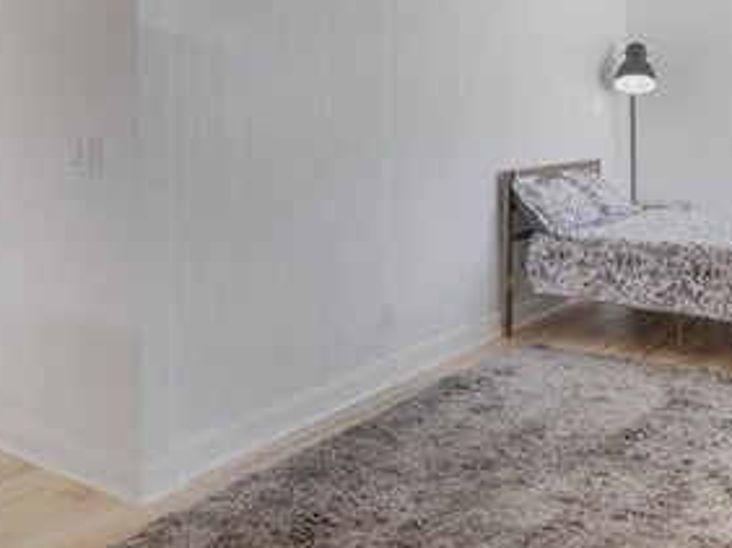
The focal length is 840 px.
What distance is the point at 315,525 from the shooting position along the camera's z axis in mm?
2693

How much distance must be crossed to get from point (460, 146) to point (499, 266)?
792 mm

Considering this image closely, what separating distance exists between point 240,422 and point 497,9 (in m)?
2.64

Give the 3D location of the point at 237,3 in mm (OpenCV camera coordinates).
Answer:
(-475, -1013, 3064)

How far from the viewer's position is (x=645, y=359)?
425 centimetres

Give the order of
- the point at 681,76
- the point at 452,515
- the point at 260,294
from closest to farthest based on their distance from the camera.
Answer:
the point at 452,515 < the point at 260,294 < the point at 681,76

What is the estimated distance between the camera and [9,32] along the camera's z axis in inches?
127

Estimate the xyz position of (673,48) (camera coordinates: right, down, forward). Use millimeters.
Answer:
(2249, -1646, 5767)

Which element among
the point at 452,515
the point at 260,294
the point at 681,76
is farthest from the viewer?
the point at 681,76

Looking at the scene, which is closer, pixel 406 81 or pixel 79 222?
pixel 79 222

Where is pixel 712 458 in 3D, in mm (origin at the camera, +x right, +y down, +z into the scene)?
(1262, 657, 3048)

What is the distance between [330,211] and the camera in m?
3.58

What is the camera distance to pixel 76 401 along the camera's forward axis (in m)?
3.16

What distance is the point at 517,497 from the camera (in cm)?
283

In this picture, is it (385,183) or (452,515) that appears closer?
(452,515)

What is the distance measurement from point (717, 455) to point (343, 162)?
1876mm

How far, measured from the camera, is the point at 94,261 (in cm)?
301

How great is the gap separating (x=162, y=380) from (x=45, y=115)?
1056 mm

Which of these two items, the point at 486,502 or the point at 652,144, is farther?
the point at 652,144

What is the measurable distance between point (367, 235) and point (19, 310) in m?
1.42

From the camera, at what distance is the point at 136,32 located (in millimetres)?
2744

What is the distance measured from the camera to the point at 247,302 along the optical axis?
3.28 meters

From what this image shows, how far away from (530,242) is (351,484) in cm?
219
